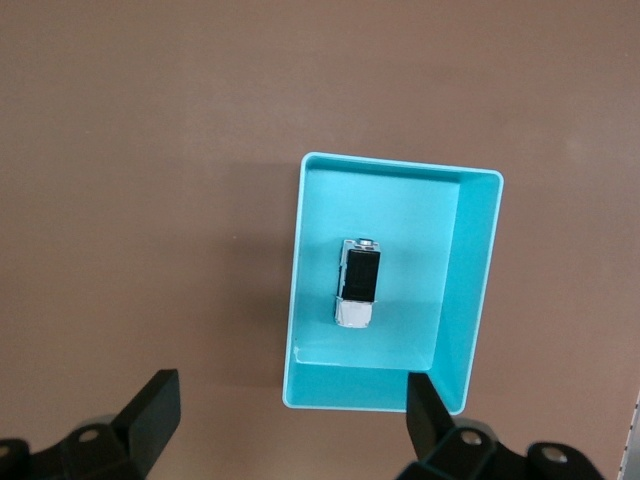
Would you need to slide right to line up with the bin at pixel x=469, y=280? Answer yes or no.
yes
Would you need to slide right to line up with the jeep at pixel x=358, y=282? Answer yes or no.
yes
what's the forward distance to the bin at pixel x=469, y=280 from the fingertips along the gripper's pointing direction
343 mm
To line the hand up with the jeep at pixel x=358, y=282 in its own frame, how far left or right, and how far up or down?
62 mm right and 36 mm down
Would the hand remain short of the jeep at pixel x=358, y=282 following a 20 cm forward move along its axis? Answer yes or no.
yes
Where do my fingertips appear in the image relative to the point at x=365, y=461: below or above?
above
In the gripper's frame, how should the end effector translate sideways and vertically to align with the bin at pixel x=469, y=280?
209 mm right and 32 mm down
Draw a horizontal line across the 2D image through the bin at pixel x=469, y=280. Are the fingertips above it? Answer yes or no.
no
